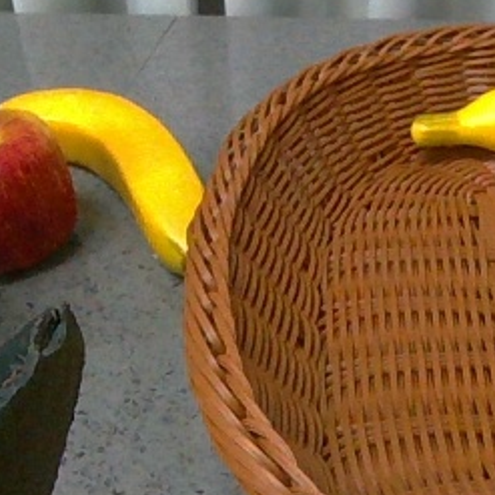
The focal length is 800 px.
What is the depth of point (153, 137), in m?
0.380
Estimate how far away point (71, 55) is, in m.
0.562
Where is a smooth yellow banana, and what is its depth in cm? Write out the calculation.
Position in the image: (107, 135)
Endpoints: (101, 177), (156, 119)
Apparent size = sqrt((156 - 101)**2 + (177 - 119)**2) = 80 px
True size ~ 3.9 cm
Depth = focal length * true size / apparent size = 800 * 3.9 / 80 = 39.0 cm
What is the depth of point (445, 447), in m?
0.255
